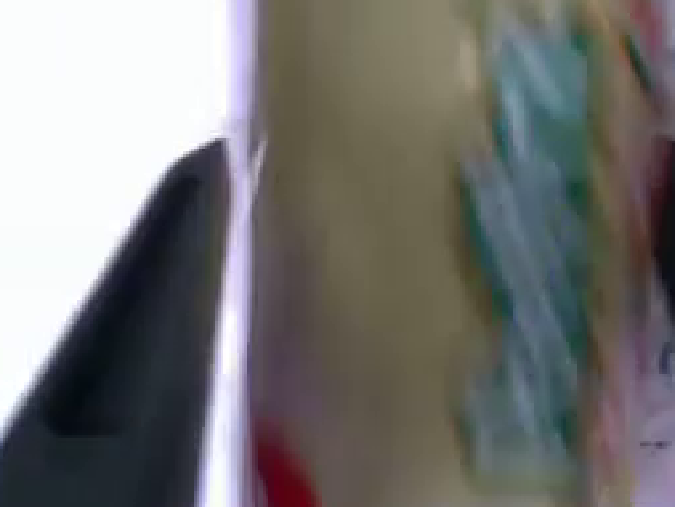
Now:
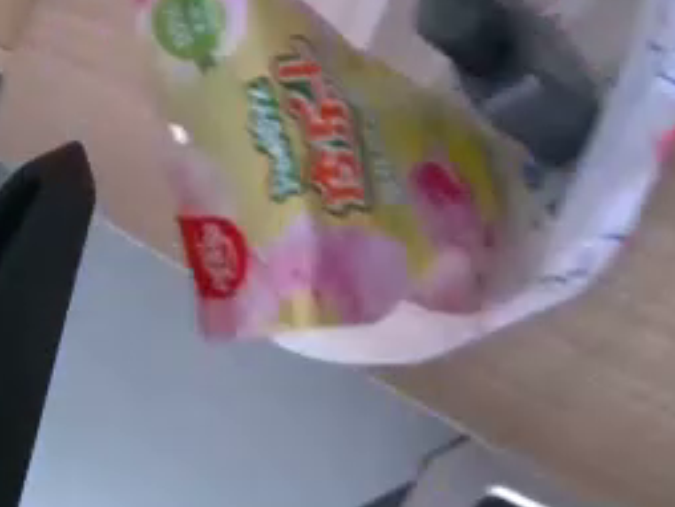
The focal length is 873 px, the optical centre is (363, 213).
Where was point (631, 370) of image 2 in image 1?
out of view
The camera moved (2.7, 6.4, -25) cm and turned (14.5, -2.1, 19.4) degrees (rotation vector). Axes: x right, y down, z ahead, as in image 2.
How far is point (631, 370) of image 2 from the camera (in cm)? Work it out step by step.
Match in image 1: out of view, so can't triangulate
Depth ≈ 39.3 cm
